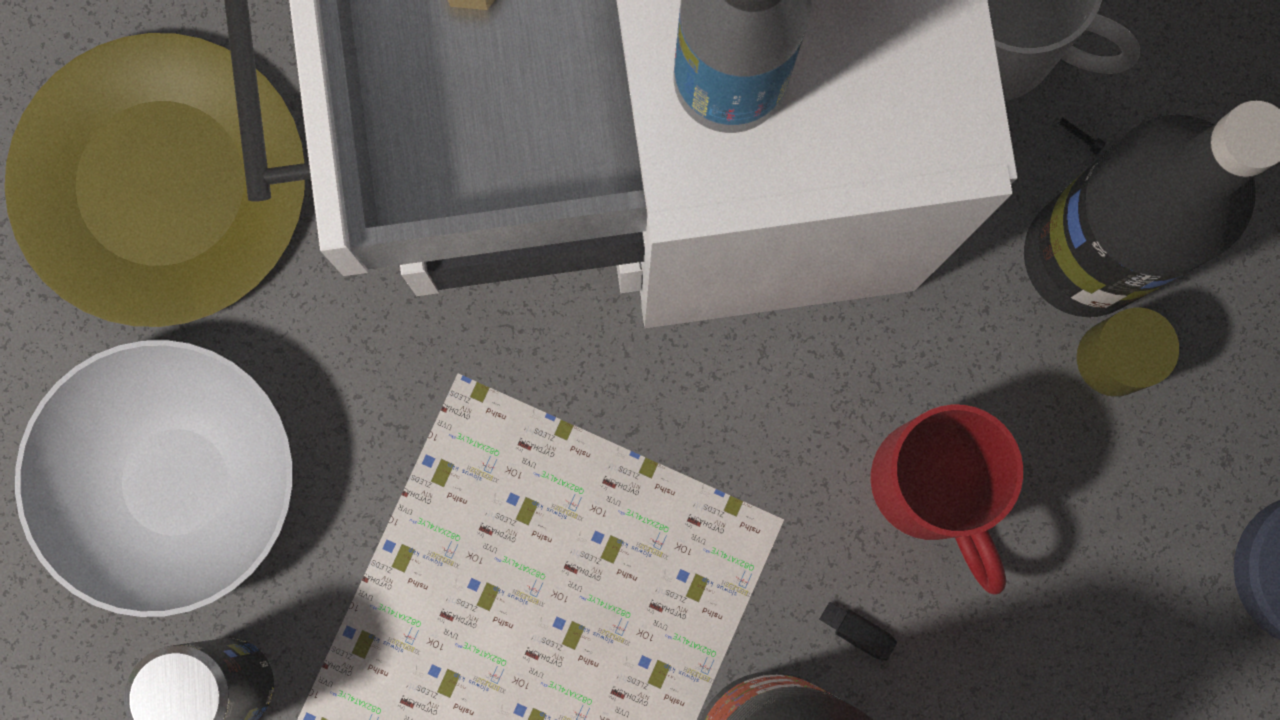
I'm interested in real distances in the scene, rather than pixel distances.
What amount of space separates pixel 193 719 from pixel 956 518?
0.444m

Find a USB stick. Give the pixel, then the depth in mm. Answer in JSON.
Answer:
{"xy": [859, 631], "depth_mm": 1078}

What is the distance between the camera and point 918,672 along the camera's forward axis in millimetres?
1085

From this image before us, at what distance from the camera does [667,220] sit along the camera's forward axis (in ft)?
2.723

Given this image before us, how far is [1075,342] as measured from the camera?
1109mm

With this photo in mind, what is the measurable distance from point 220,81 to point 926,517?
0.489m

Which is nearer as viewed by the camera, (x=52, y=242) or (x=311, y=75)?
(x=311, y=75)

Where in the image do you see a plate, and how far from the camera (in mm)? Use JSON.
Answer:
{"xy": [148, 182], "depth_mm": 1111}

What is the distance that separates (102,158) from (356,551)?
0.279 m

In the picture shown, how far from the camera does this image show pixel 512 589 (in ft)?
3.570

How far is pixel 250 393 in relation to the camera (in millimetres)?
1060

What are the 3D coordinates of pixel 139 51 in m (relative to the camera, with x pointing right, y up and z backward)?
(-0.297, 0.183, -1.110)

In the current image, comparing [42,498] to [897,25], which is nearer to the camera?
[897,25]

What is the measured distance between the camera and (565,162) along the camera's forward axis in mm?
921

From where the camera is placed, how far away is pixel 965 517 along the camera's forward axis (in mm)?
1092

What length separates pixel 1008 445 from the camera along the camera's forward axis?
1.023 meters

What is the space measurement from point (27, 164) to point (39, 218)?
0.033m

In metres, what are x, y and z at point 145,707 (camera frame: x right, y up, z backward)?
(-0.250, -0.176, -0.947)

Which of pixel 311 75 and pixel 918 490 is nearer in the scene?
pixel 311 75
